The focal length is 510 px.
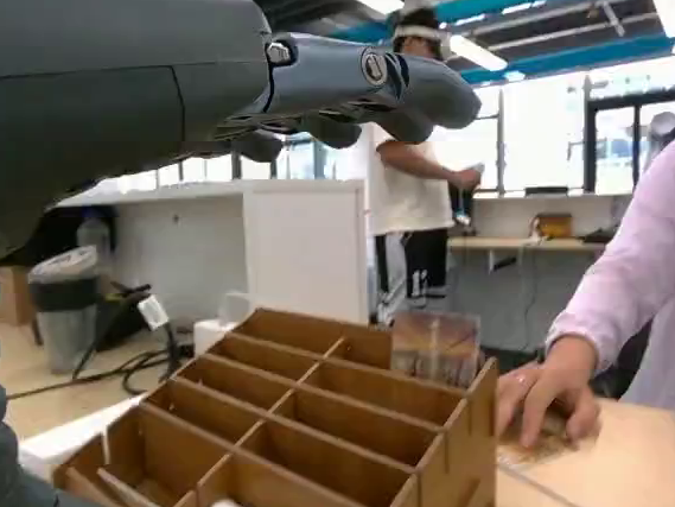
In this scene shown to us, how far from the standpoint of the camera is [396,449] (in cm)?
23.5

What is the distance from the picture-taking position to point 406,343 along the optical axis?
274 millimetres

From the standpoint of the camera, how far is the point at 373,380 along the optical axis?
0.870ft

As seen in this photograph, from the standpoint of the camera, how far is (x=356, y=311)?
0.58 metres

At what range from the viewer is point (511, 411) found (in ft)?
1.36

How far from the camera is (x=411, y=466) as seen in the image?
9.11 inches

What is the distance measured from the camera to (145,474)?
302 millimetres

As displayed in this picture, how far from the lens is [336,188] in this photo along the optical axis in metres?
0.56

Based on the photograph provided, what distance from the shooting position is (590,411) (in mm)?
409
